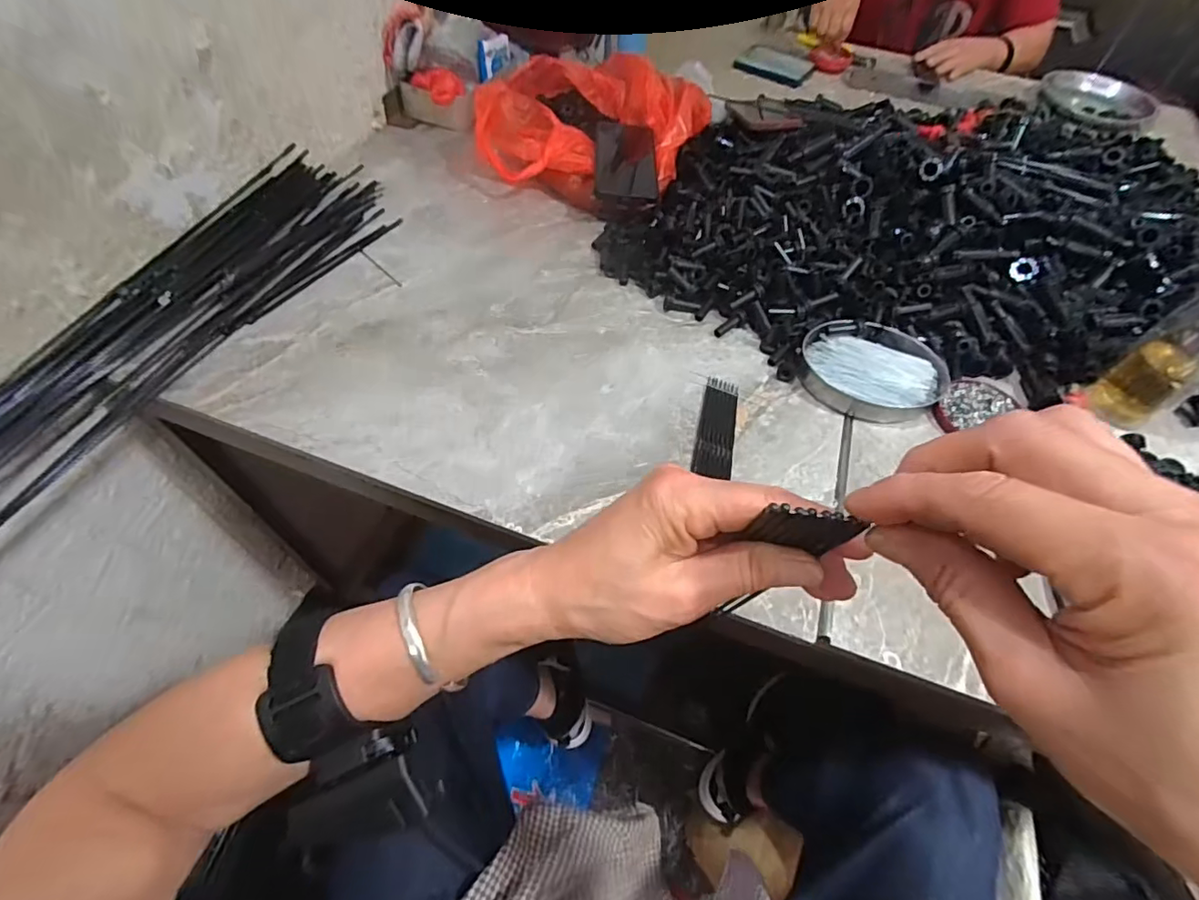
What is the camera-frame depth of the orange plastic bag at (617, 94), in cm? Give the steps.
Edges: (472, 126), (711, 121)
Physical size across the view ~ 31.1 cm
Size in pixels = sqrt((711 - 472)**2 + (126 - 121)**2) = 239 px
Focal length ~ 540 px
Depth = focal length * physical size / size in pixels = 540 * 31.1 / 239 = 70.3 cm
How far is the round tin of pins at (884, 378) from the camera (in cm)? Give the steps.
Edges: (800, 349), (947, 390)
Physical size across the view ~ 14.9 cm
Size in pixels = sqrt((947 - 800)**2 + (390 - 349)**2) = 153 px
Depth = focal length * physical size / size in pixels = 540 * 14.9 / 153 = 52.6 cm
